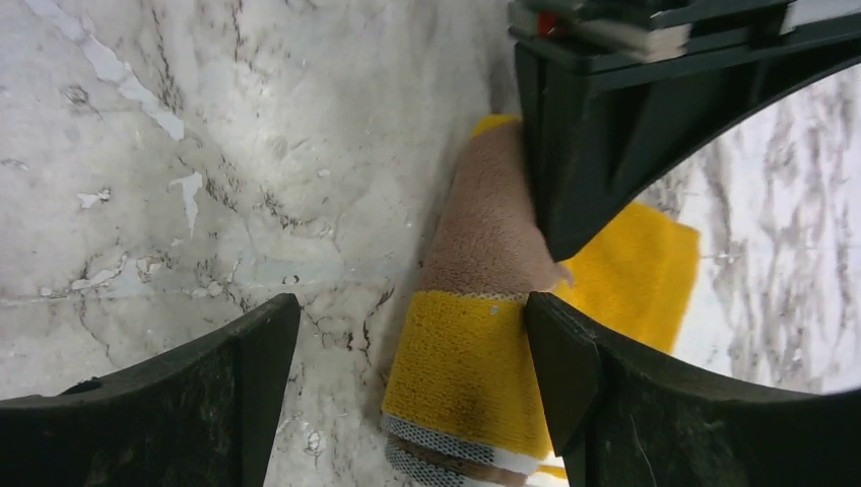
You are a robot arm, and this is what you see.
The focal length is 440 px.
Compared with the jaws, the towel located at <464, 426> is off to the right.
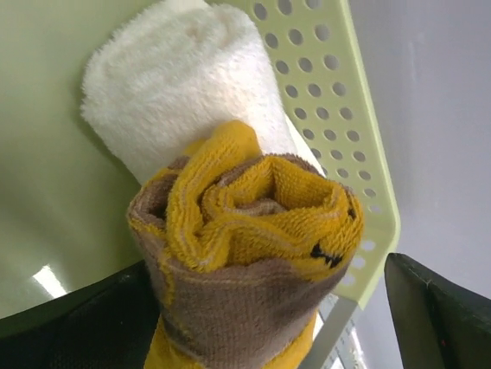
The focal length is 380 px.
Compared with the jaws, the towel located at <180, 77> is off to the left.
